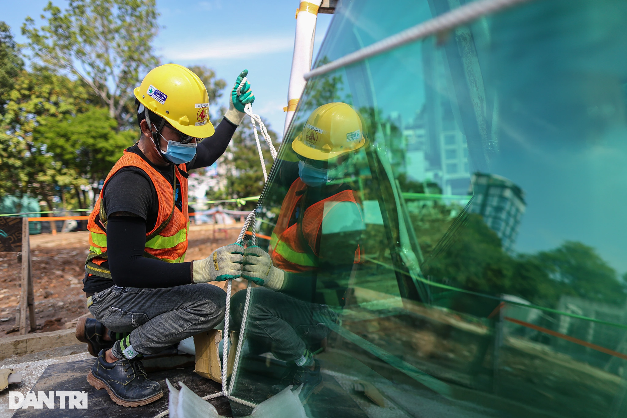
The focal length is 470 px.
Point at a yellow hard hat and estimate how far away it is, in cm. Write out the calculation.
Pixel: (177, 99)
Edges: (149, 72), (213, 131)
Size in pixels = sqrt((213 - 149)^2 + (131 - 72)^2) = 87 px
Physical size: about 28.8 cm
Distance from the camera = focal length * physical size / size in pixels = 470 * 28.8 / 87 = 155.6 cm
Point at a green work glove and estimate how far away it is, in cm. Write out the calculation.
Pixel: (239, 100)
Edges: (233, 123), (247, 69)
Size in pixels = sqrt((247 - 233)^2 + (123 - 69)^2) = 56 px
Physical size: about 22.0 cm
Distance from the camera = focal length * physical size / size in pixels = 470 * 22.0 / 56 = 184.6 cm
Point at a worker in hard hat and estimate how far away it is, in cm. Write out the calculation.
Pixel: (156, 237)
Edges: (123, 405), (188, 71)
Size in pixels = sqrt((188 - 123)^2 + (405 - 71)^2) = 340 px
Physical size: about 109.3 cm
Distance from the camera = focal length * physical size / size in pixels = 470 * 109.3 / 340 = 151.1 cm
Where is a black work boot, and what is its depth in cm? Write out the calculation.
Pixel: (124, 381)
Edges: (91, 366), (160, 397)
Size in pixels = sqrt((160 - 91)^2 + (397 - 366)^2) = 76 px
Physical size: about 23.7 cm
Distance from the camera = focal length * physical size / size in pixels = 470 * 23.7 / 76 = 146.6 cm
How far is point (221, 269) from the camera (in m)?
1.38
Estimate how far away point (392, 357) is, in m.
0.97
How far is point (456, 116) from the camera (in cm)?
88.2
